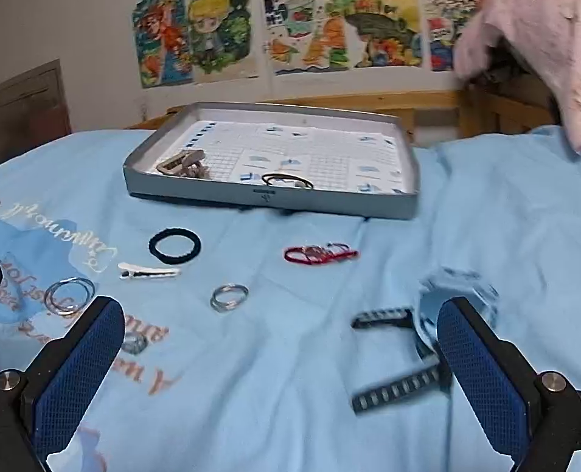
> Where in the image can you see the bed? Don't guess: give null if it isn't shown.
549,270
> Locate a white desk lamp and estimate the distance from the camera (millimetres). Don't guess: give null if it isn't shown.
null
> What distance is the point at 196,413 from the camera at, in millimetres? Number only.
185
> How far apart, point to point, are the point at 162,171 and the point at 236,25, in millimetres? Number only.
996
